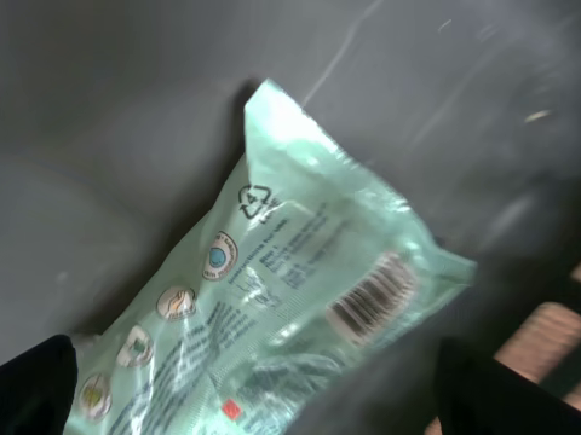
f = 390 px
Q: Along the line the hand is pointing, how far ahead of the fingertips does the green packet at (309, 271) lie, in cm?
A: 2.5 cm
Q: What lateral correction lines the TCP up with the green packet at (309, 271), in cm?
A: 1.8 cm right
